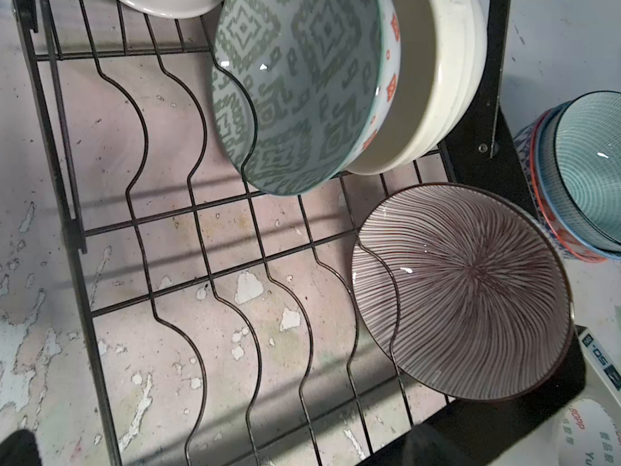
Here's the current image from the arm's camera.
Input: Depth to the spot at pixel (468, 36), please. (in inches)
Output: approximately 7.6 inches
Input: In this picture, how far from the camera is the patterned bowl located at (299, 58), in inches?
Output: approximately 9.3 inches
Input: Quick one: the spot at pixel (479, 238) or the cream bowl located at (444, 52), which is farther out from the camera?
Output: the spot at pixel (479, 238)
